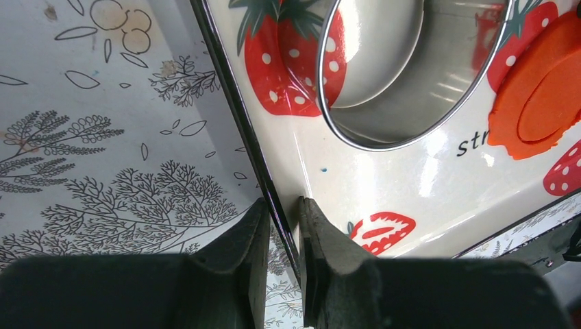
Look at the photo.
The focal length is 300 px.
my fingertips and the carrot slice at <537, 102>: how far apart, in centimeters?
Answer:
16.9 centimeters
